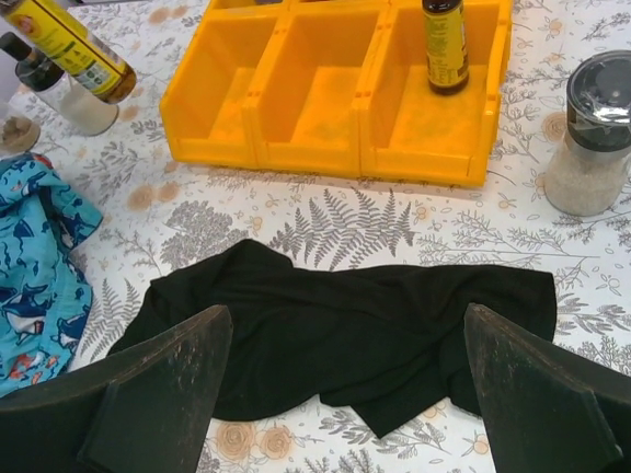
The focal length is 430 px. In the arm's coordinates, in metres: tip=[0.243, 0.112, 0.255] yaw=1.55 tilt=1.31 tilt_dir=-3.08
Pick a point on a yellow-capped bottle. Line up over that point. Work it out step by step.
Yellow-capped bottle: pixel (446, 43)
Going straight down, the gripper lands at: (428, 395)
Error right in the picture ≈ 0.047 m
Error up in the picture ≈ 0.316 m
Picture right, in the arm's axes = (cos(yaw), sin(yaw)) = (cos(1.55), sin(1.55)) = (0.021, 1.000)
Picture up, in the arm's axes = (-sin(yaw), cos(yaw)) = (-1.000, 0.021)
Move = error right × picture right + error up × picture up = 0.047 × (0.021, 1.000) + 0.316 × (-1.000, 0.021) = (-0.315, 0.054) m
Goal = tip + move = (0.243, 0.112) + (-0.315, 0.054) = (-0.072, 0.166) m
Length of the move = √((-0.315)² + 0.054²) = 0.320 m
Already lined up (within 0.02 m)? 0.320 ≥ 0.02, so no
